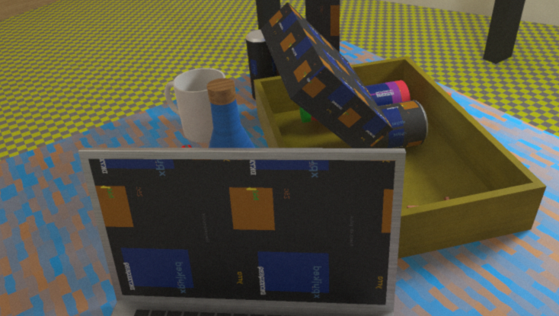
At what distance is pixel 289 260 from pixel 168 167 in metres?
0.16

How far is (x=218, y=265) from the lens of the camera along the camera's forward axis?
0.51 metres

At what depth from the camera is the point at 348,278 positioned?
502mm

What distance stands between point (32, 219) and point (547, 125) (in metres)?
1.95

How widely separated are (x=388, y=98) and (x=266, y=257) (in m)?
0.42

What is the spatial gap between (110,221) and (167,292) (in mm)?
107

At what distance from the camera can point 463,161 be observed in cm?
73.2

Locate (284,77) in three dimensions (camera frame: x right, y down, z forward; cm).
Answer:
(0.7, -10.7, 61.7)

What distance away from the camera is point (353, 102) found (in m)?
0.61

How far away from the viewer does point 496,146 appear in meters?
0.64

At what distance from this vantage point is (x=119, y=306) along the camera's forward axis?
54.6 cm

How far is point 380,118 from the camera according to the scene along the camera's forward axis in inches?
25.29

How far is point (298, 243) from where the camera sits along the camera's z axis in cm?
48.8

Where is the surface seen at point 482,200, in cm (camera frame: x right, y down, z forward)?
(24.5, 5.1, 55.9)

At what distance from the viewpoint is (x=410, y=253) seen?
1.928ft

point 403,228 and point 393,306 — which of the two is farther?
point 403,228

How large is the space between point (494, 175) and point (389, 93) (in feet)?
0.77

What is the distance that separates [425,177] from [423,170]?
0.01 m

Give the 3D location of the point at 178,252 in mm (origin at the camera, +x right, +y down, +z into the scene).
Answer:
(-110, 103, 511)
